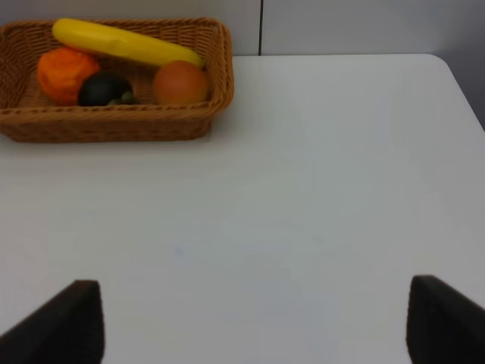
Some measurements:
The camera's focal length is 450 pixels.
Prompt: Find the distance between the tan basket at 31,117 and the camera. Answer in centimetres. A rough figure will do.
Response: approx. 47 centimetres

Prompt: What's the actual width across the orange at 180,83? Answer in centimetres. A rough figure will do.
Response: approx. 6 centimetres

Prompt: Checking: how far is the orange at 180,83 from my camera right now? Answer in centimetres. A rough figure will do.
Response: approx. 51 centimetres

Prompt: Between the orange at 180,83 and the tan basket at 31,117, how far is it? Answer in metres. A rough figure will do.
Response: approx. 0.16 metres

